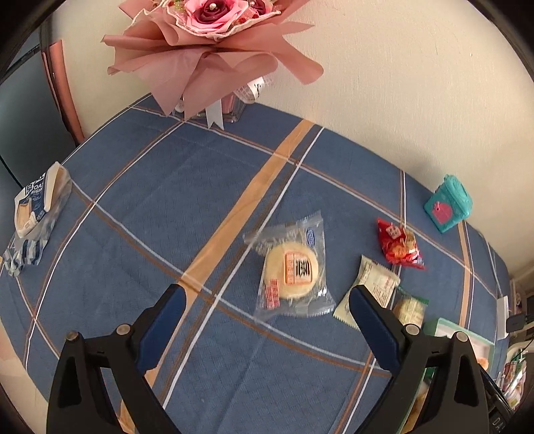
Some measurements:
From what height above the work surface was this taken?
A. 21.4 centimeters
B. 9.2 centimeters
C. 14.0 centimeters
A

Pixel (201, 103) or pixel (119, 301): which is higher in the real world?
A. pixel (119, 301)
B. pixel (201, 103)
B

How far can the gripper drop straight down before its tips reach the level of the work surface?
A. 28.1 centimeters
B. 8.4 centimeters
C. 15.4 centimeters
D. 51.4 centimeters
B

